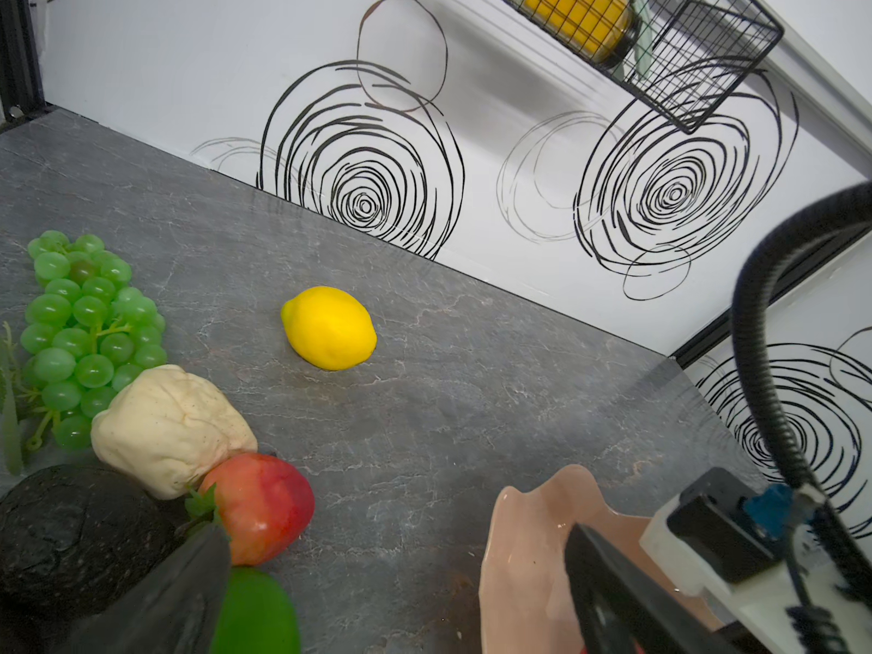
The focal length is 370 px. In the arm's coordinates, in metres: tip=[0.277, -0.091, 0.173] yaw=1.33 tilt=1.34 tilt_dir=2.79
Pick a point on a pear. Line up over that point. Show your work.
Pear: at (167, 430)
Going straight down, the gripper lands: below the image
Offset right in the image: about -0.082 m
Offset up in the image: about 0.078 m
Image right, in the arm's axes = (cos(yaw), sin(yaw)) = (cos(1.33), sin(1.33)) = (0.238, 0.971)
Image up, in the arm's axes = (-sin(yaw), cos(yaw)) = (-0.971, 0.238)
Move = offset right * image right + offset up * image up = -0.082 * (0.238, 0.971) + 0.078 * (-0.971, 0.238) = (-0.095, -0.061) m
Target = tip + move = (0.277, -0.091) + (-0.095, -0.061) = (0.182, -0.152) m
Distance to move = sqrt((-0.095)^2 + (-0.061)^2) = 0.113 m
Already lined up (within 0.02 m)? 0.113 >= 0.02, so no
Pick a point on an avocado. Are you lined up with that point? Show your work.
Avocado: at (65, 532)
Going straight down, the gripper lands: below the image
Offset right in the image: about -0.101 m
Offset up in the image: about 0.030 m
Image right, in the arm's axes = (cos(yaw), sin(yaw)) = (cos(1.33), sin(1.33)) = (0.238, 0.971)
Image up, in the arm's axes = (-sin(yaw), cos(yaw)) = (-0.971, 0.238)
Move = offset right * image right + offset up * image up = -0.101 * (0.238, 0.971) + 0.030 * (-0.971, 0.238) = (-0.053, -0.091) m
Target = tip + move = (0.277, -0.091) + (-0.053, -0.091) = (0.224, -0.182) m
Distance to move = sqrt((-0.053)^2 + (-0.091)^2) = 0.105 m
Lined up (within 0.02 m)? 0.105 >= 0.02, so no
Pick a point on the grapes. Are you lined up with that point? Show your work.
Grapes: at (90, 334)
Going straight down, the gripper lands: below the image
Offset right in the image: about -0.153 m
Offset up in the image: about 0.140 m
Image right, in the arm's axes = (cos(yaw), sin(yaw)) = (cos(1.33), sin(1.33)) = (0.238, 0.971)
Image up, in the arm's axes = (-sin(yaw), cos(yaw)) = (-0.971, 0.238)
Move = offset right * image right + offset up * image up = -0.153 * (0.238, 0.971) + 0.140 * (-0.971, 0.238) = (-0.172, -0.115) m
Target = tip + move = (0.277, -0.091) + (-0.172, -0.115) = (0.105, -0.206) m
Distance to move = sqrt((-0.172)^2 + (-0.115)^2) = 0.207 m
Lined up (within 0.02 m)? 0.207 >= 0.02, so no
